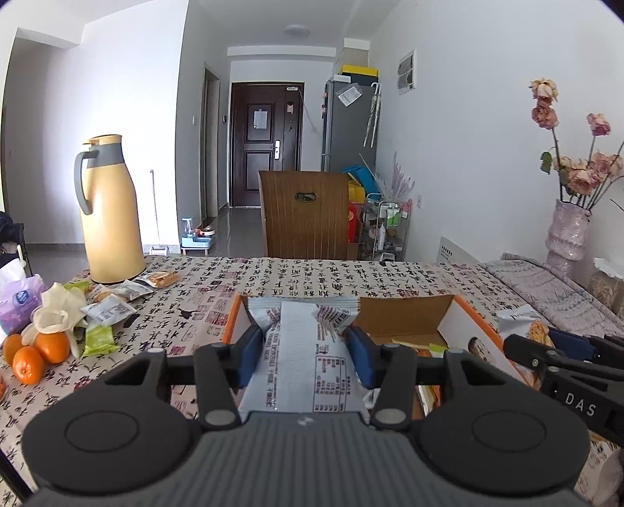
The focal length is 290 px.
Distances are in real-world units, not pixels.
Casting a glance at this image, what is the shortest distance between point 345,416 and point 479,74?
1598mm

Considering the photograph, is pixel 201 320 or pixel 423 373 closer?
pixel 423 373

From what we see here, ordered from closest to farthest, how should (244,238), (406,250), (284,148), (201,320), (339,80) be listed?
(201,320) < (406,250) < (339,80) < (244,238) < (284,148)

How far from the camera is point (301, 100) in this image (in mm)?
4139

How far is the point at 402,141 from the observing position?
2.148 m

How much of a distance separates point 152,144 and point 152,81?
63.5cm

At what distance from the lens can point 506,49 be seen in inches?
30.74

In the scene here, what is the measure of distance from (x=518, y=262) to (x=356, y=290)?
21.70 inches

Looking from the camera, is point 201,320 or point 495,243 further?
point 495,243

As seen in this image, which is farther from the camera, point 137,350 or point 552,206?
point 552,206

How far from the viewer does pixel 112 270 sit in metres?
0.512

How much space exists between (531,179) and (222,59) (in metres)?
4.226

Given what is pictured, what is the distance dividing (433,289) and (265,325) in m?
0.532

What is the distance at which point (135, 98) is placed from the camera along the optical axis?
2087mm

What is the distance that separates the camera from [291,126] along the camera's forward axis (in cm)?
430.5

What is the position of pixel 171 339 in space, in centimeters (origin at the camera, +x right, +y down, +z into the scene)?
(-19.6, 11.4, 38.2)

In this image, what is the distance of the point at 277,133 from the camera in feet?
14.239

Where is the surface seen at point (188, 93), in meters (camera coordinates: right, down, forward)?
(-1.199, -1.698, 2.435)

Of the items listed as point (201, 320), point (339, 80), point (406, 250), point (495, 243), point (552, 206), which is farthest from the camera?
point (339, 80)

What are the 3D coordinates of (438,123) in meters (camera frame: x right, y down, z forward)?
(0.818, -0.854, 1.528)

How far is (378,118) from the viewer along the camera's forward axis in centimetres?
273.3

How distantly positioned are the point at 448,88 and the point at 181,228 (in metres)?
2.580

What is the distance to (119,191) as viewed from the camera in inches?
19.25
